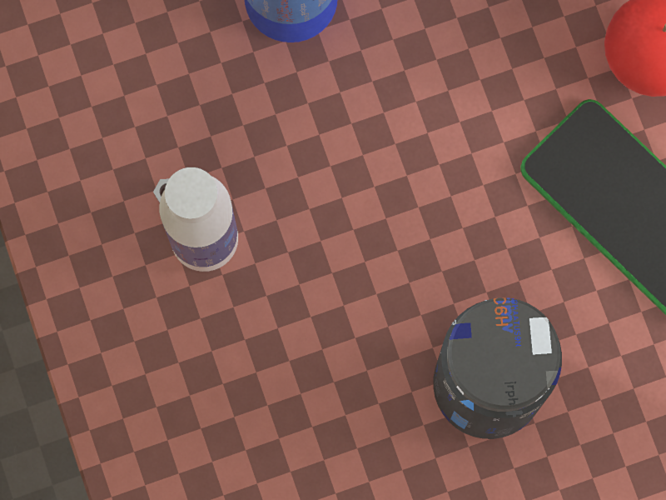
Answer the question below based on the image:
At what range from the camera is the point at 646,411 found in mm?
1342

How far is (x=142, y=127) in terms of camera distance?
137.8cm

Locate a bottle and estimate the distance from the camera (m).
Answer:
(199,219), 1.240 m

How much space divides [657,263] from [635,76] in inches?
4.62

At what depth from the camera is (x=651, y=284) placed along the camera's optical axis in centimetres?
134.9

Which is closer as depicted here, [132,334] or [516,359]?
[516,359]

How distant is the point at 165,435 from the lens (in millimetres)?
1340

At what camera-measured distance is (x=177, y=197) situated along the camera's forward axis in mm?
1237

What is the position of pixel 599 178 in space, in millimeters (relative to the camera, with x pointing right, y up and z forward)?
(168, 45, 1362)

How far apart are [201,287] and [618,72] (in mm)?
292

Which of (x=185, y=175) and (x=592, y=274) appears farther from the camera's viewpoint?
(x=592, y=274)

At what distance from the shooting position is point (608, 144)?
1367 mm

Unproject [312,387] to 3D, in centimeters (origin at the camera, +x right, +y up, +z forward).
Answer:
(-1.3, -8.5, 134.5)

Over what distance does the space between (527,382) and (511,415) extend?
1.03 inches

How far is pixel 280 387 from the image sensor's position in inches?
52.96

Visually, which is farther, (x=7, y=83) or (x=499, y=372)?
(x=7, y=83)

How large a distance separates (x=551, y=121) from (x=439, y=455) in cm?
22.5

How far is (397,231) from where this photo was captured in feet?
4.477
